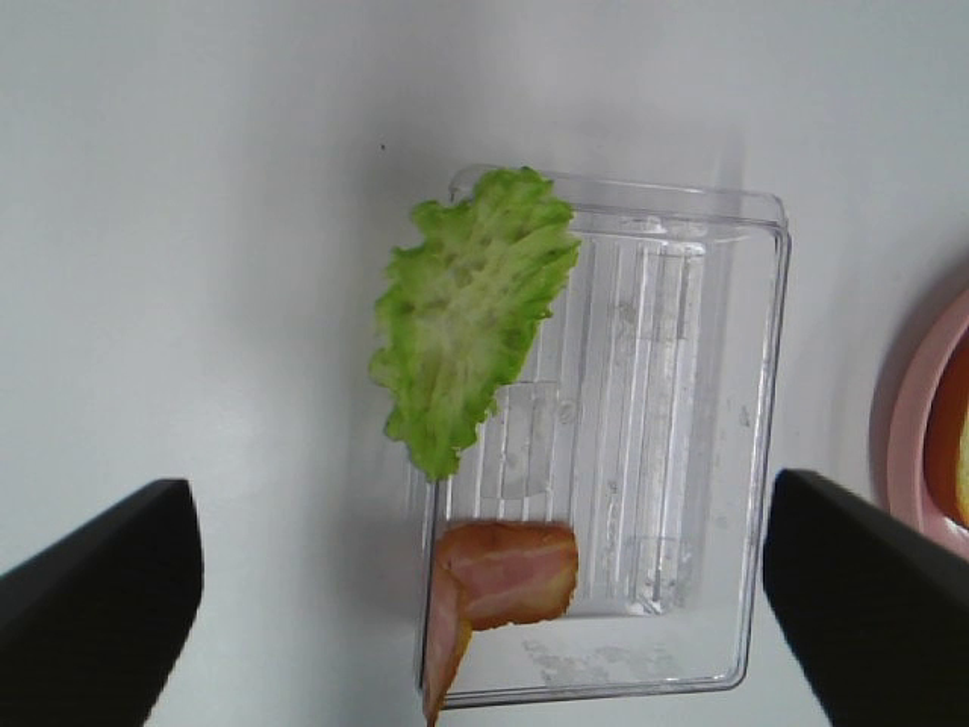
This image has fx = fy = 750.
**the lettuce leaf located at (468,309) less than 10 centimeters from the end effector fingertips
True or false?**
False.

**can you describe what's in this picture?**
a clear plastic container on a white surface holds slices of what look like bacon and a frilly green leaf hanging over its edge, with part of a pink dish at the right and dark gripper fingers at the lower sides.

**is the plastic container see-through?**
yes, it's clear

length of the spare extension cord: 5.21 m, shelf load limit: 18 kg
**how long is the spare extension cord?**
5.21 m

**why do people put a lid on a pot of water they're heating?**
it traps the heat so the water boils faster.

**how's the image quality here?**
a bit soft and grainy, with fairly dim, even light

